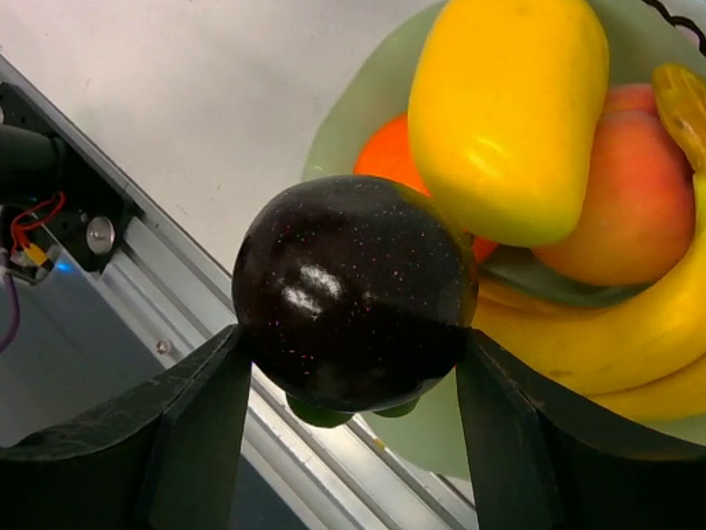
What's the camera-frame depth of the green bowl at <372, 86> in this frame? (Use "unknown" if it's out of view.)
Close to 25.9 cm.
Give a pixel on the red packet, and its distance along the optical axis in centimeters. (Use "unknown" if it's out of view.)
unknown
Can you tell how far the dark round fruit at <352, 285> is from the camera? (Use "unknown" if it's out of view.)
The depth is 12.0 cm.
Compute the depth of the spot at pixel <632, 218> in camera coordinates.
Around 17.9 cm.
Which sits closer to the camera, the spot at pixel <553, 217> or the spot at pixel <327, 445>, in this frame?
The spot at pixel <553, 217>, it seems.
